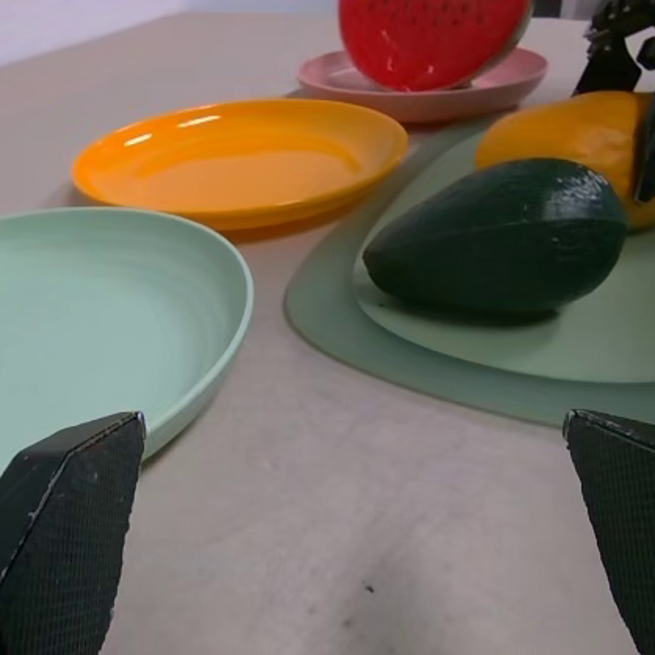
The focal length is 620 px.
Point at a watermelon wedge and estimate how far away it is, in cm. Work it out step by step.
Position in the image: (412, 46)
Opposite edges: (345, 45), (516, 45)
Apparent size = 516 - 345 = 171 px
Physical size: about 12.7 cm
Distance from the camera = focal length * physical size / apparent size = 620 * 12.7 / 171 = 46.0 cm
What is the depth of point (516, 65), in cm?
47.3
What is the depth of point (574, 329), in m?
0.215
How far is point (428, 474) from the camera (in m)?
0.178
